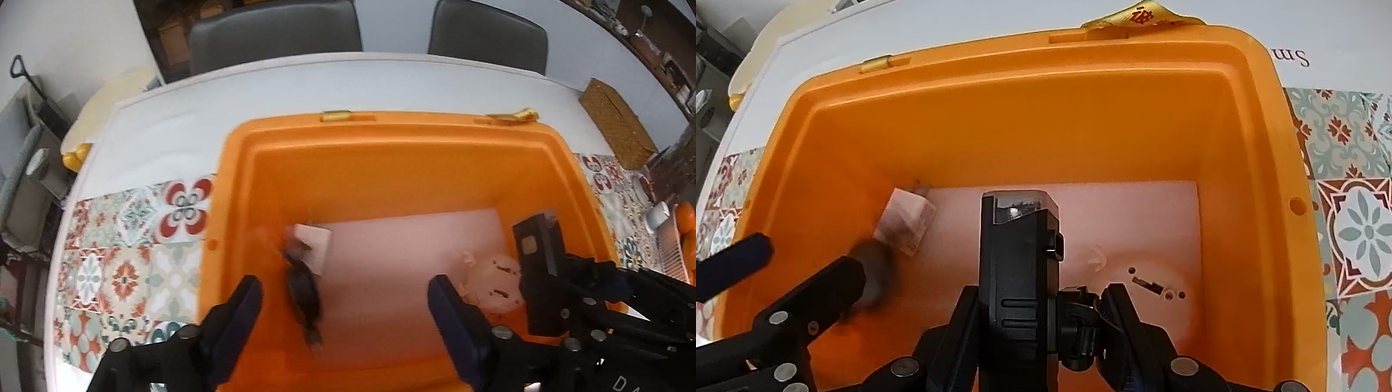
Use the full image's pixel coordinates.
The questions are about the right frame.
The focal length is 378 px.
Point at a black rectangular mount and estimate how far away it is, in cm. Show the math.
Position in the image: (1020, 305)
Edges: (978, 305), (1057, 307)
Size in pixels = √((1057 - 978)² + (307 - 305)²) = 79 px
Actual size ≈ 2.2 cm
Depth = focal length · actual size / size in pixels = 378 · 2.2 / 79 = 10.5 cm
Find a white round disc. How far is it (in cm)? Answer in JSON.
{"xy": [1151, 287], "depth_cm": 20.9}
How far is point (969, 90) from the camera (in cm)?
19.9
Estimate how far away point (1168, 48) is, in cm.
16.3
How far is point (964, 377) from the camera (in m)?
0.081
